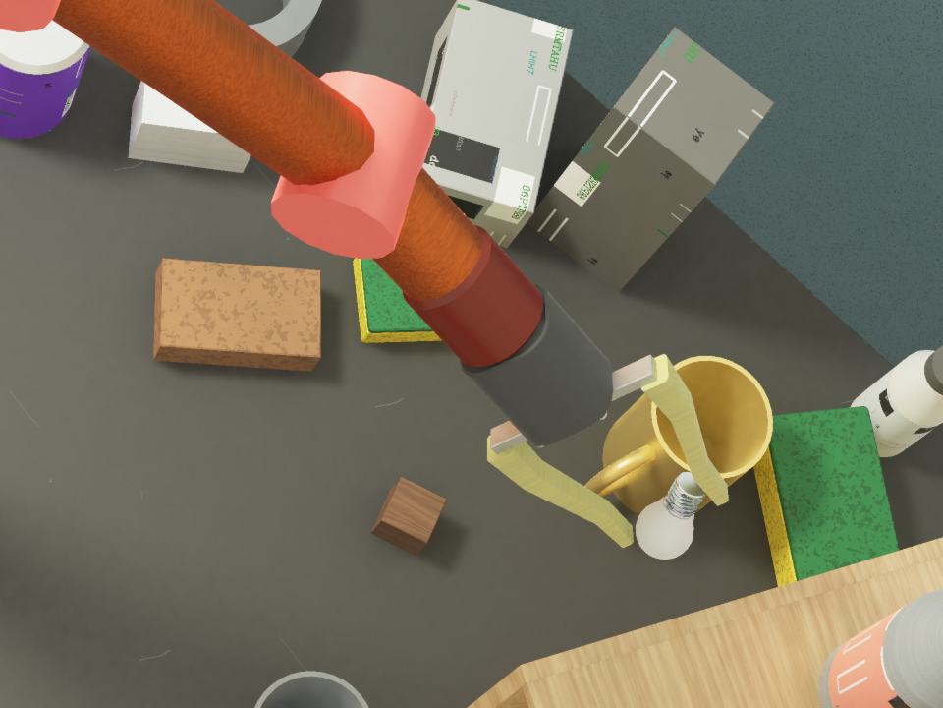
3D dist the sponge at (x=823, y=494) to the box at (x=493, y=111) (cm): 32
the mug at (x=722, y=425) → pixel (x=926, y=363) length (cm): 13
the mug at (x=722, y=425) depth value (cm): 189
depth of the box at (x=493, y=111) (cm): 188
